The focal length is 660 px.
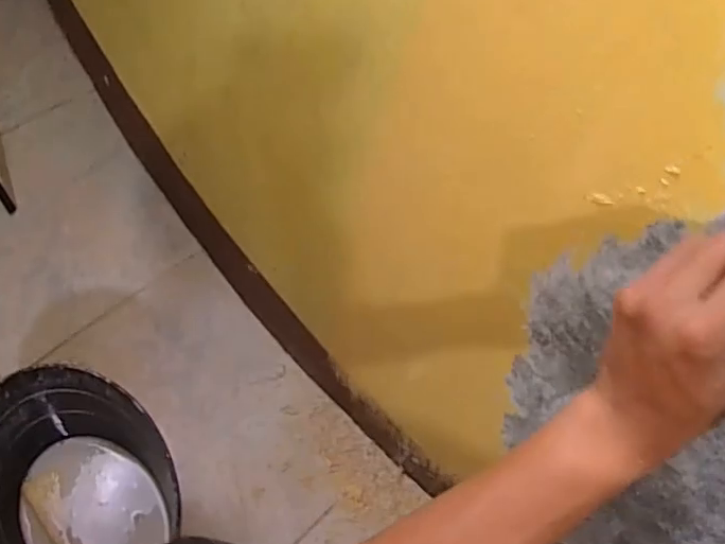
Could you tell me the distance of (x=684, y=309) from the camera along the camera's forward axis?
0.270 meters

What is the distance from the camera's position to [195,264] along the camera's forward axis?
3.129ft

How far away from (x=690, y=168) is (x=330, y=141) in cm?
34.7

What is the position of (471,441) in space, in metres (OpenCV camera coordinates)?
(0.105, 0.175, 0.658)

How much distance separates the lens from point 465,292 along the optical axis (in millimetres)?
543

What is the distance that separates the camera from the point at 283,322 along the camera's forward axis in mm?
886

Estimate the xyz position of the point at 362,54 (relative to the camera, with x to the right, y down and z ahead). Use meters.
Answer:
(-0.008, -0.172, 0.511)

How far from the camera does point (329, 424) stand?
0.865 m

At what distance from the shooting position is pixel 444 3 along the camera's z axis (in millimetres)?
421

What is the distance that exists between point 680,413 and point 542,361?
0.232 m

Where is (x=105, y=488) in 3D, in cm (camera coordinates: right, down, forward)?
(-30.2, 22.7, 65.2)

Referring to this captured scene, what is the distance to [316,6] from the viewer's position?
527mm

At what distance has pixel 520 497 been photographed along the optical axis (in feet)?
1.010

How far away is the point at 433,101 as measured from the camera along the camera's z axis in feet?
1.546
